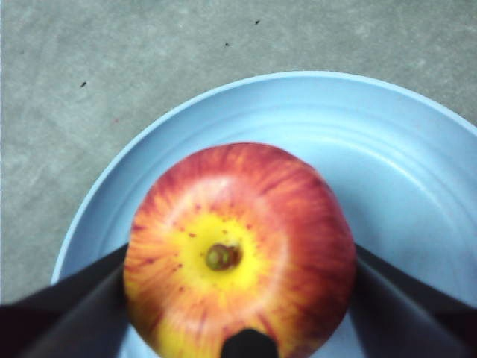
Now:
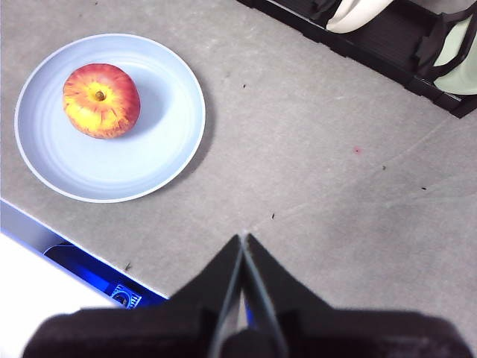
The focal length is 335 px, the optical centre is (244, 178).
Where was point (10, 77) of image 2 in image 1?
[85, 160]
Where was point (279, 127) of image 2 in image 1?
out of view
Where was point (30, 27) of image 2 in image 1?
[139, 67]
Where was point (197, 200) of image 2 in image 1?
out of view
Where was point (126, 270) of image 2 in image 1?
out of view
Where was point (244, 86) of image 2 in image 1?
out of view
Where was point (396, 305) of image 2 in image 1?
out of view
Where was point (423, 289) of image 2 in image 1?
out of view
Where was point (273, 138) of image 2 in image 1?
out of view
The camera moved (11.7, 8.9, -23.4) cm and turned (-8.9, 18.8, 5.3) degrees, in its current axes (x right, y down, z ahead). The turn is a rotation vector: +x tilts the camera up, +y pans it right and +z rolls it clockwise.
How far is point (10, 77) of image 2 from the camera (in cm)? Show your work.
Same point in image 1: (85, 160)
Lens distortion: small
Without the rotation = (85, 160) rotated by (8.9, -18.8, -5.3) degrees = (-92, 120)
Parallax in x = -92 - 10 = -102 px
Pixels from centre = -92 - 244 = -336 px
Depth = (focal length * move right - pixels from centre * move ahead) / parallax = (335 * 11.7 - (-336) * (-23.4)) / (-102) = (3919.5 - 7862.4) / (-102) = -3942.9 / (-102) = 38.7 cm
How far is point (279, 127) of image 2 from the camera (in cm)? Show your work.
Same point in image 1: out of view, so can't triangulate
Depth by eye ≈ 40.9 cm
